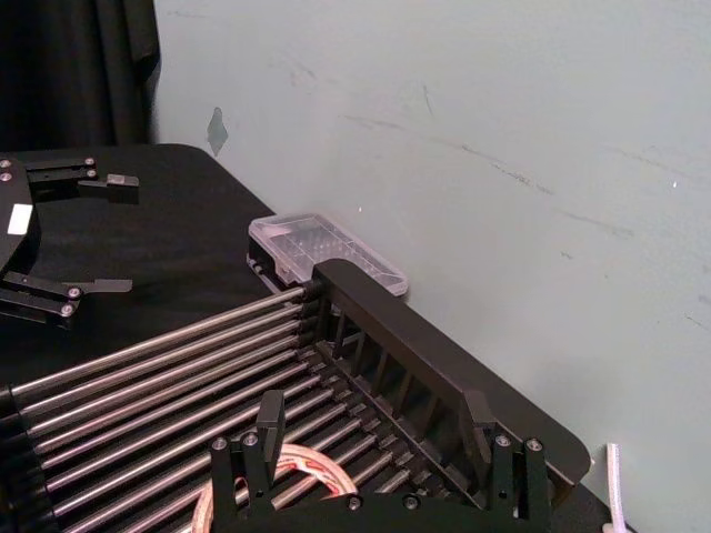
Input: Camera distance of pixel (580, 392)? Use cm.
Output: 30.4
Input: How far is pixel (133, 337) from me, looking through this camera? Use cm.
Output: 36.3
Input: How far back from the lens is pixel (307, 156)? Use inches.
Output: 19.8
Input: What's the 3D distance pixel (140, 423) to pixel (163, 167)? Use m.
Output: 0.488
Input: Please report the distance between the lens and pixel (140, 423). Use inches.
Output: 10.9
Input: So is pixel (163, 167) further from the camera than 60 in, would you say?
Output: No.
